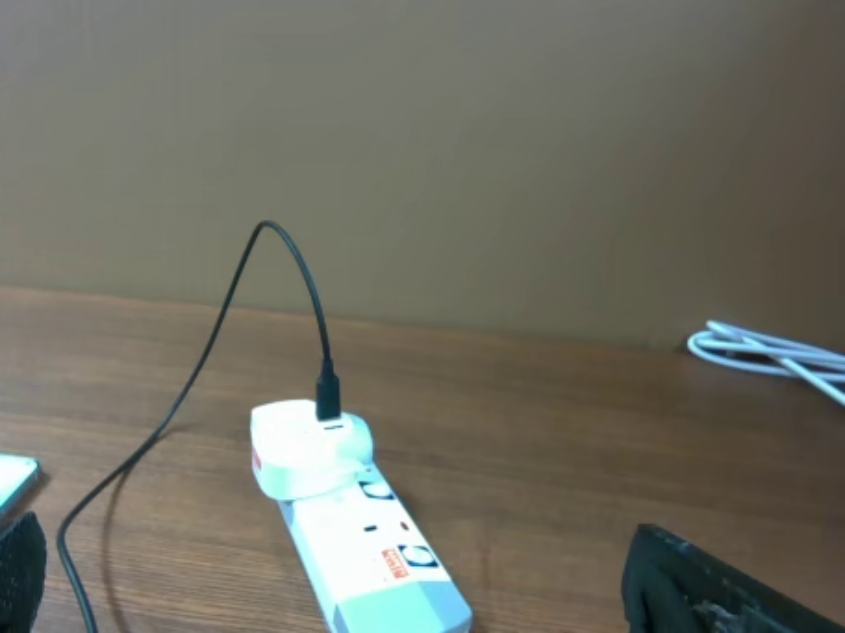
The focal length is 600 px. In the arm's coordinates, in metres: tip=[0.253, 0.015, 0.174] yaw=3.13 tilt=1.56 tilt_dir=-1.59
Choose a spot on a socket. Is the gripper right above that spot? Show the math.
Socket: at (369, 545)
Where the gripper would land: below the picture
Offset right in the picture ≈ 0.028 m
Offset up in the picture ≈ 0.167 m
Picture right, in the arm's axes = (cos(yaw), sin(yaw)) = (cos(3.13), sin(3.13)) = (-1.000, 0.012)
Picture up, in the arm's axes = (-sin(yaw), cos(yaw)) = (-0.012, -1.000)
Move = offset right × picture right + offset up × picture up = 0.028 × (-1.000, 0.012) + 0.167 × (-0.012, -1.000) = (-0.030, -0.167) m
Target = tip + move = (0.253, 0.015) + (-0.030, -0.167) = (0.223, -0.152) m
Distance to move = √((-0.030)² + (-0.167)²) = 0.170 m
Lined up (within 0.02 m)? 0.170 ≥ 0.02, so no
